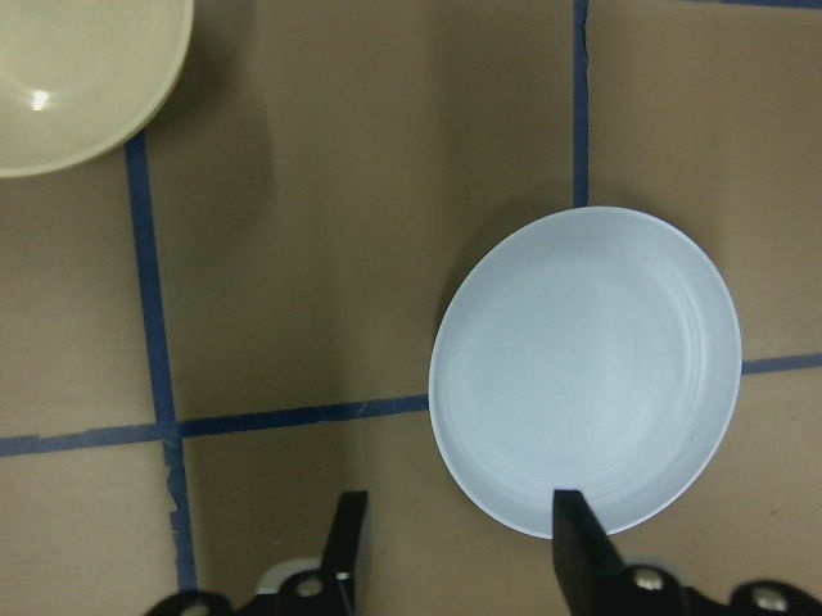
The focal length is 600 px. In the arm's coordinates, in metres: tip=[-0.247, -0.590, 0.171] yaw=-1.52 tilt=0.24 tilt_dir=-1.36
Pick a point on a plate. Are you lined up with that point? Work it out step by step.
Plate: pixel (586, 362)
Spot straight below the gripper: (361, 387)
Error right in the image ≈ 0.139 m
Error up in the image ≈ 0.008 m
Image right, in the arm's axes = (cos(yaw), sin(yaw)) = (cos(-1.52), sin(-1.52)) = (0.051, -0.999)
Image up, in the arm's axes = (-sin(yaw), cos(yaw)) = (0.999, 0.051)
Move = error right × image right + error up × image up = 0.139 × (0.051, -0.999) + 0.008 × (0.999, 0.051) = (0.015, -0.138) m
New position = tip + move = (-0.247, -0.590) + (0.015, -0.138) = (-0.232, -0.728) m
Length of the move = √(0.015² + (-0.138)²) = 0.139 m
Lined up (within 0.02 m)? 0.139 ≥ 0.02, so no
